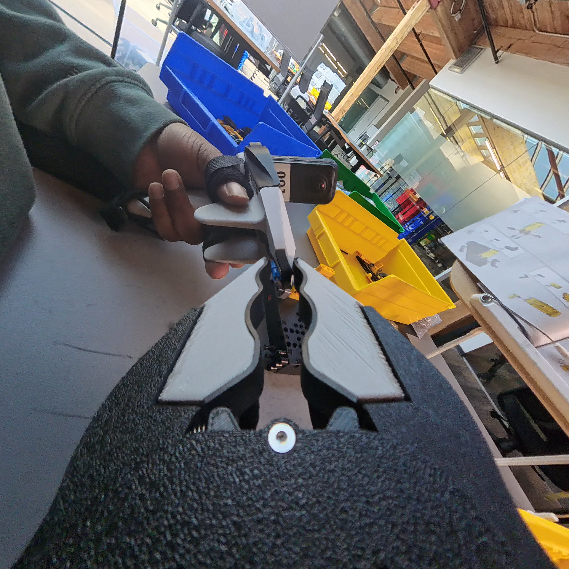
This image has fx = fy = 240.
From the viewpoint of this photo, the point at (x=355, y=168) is 329.1 centimeters away.
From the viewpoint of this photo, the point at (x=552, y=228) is 29.6 centimeters away.
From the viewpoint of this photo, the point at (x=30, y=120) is 19.9 centimeters away.
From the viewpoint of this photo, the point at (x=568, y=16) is 303.9 centimeters away.
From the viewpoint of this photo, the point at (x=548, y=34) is 343.7 centimeters away.
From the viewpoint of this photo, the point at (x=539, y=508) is 193.3 centimeters away.
